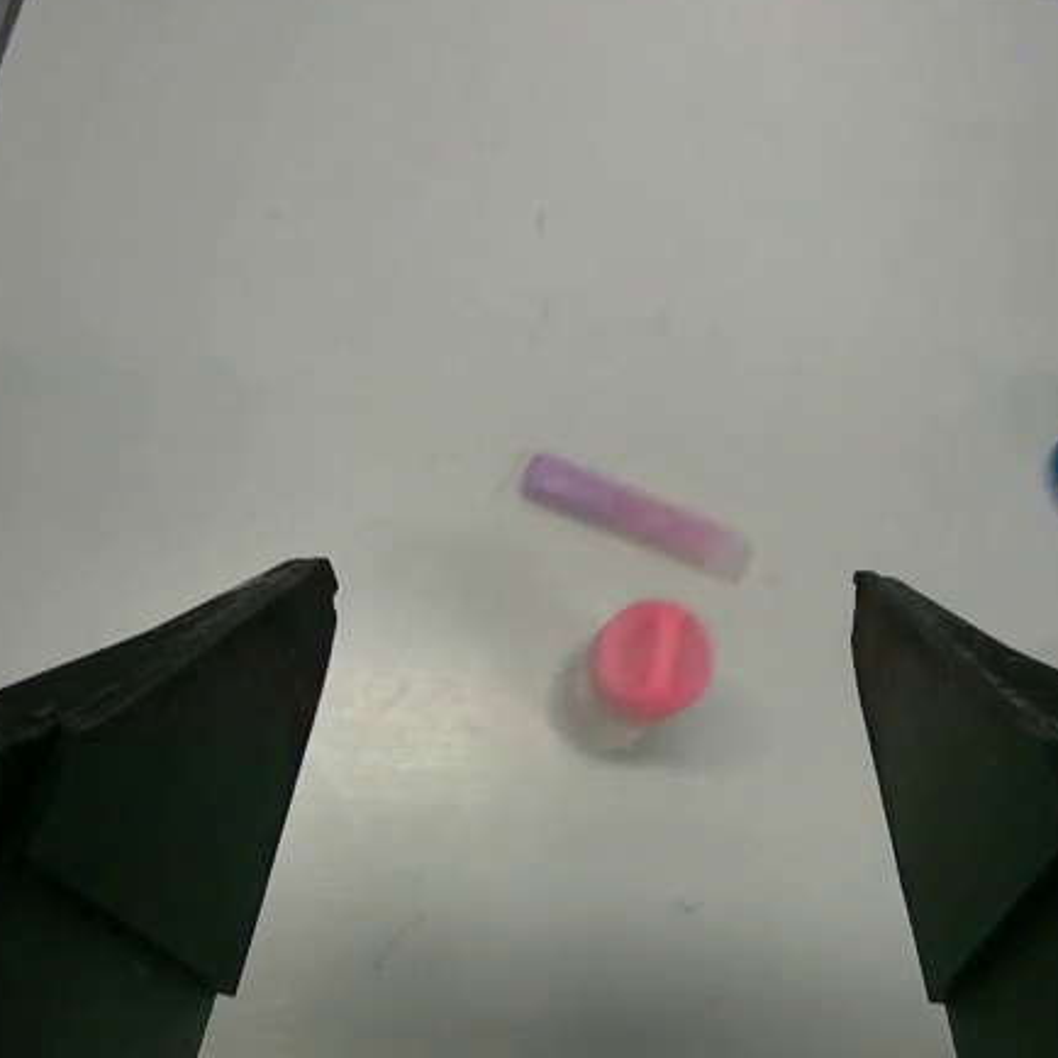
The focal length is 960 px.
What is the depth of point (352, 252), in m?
0.506
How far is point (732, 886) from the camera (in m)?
0.431
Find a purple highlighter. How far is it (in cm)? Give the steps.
Location: (564, 486)
Opposite edges: (525, 471), (749, 560)
Apparent size = √((749 − 525)² + (560 − 471)²) = 241 px
Real size ≈ 12.1 cm
Distance from the camera = focal length × real size ÷ apparent size = 960 × 12.1 ÷ 241 = 48.2 cm
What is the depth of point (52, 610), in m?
0.420
